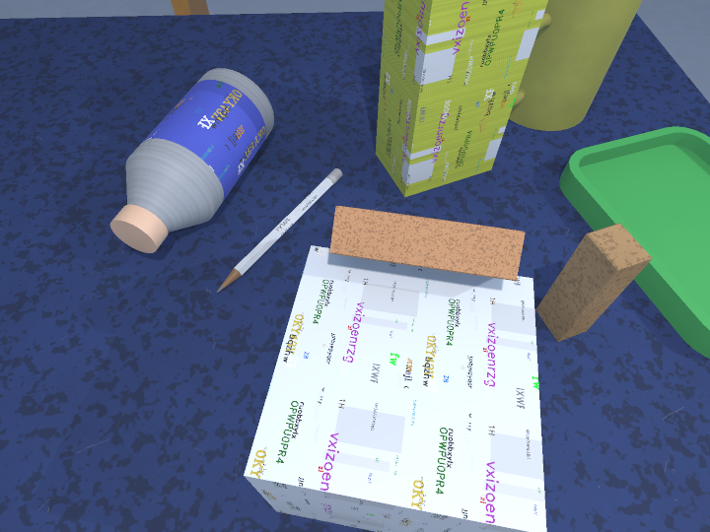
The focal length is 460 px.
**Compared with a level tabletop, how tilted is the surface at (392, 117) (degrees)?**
90

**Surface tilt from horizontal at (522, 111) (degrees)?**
90

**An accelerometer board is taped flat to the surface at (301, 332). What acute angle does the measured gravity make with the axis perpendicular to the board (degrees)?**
0

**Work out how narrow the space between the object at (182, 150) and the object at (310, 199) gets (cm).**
3.5

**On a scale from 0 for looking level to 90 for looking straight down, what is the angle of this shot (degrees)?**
55

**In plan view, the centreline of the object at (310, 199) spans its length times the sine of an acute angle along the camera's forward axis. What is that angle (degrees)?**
56

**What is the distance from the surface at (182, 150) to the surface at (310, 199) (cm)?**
9.1

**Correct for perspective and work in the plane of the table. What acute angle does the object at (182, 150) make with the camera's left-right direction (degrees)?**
71

